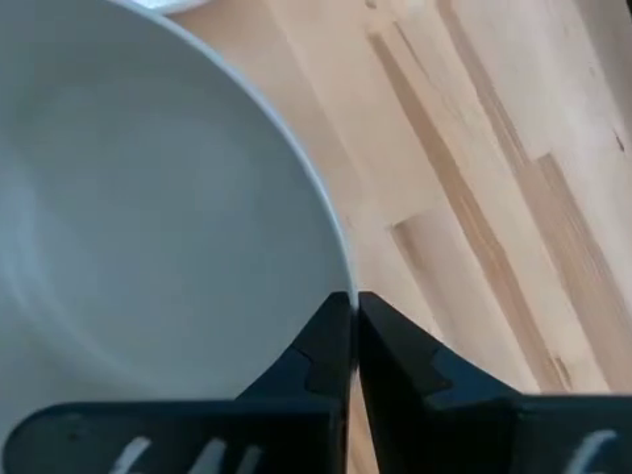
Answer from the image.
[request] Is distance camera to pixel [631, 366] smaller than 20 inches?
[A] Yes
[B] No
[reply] [A] Yes
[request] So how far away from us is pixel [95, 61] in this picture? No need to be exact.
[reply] 5 inches
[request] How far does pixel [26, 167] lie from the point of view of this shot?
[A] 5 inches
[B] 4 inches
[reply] [A] 5 inches
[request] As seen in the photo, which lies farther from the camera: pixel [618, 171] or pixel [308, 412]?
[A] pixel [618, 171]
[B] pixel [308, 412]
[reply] [A] pixel [618, 171]
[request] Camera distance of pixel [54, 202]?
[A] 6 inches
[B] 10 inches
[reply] [A] 6 inches
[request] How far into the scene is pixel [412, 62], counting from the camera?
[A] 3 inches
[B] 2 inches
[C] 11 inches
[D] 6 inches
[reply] [C] 11 inches
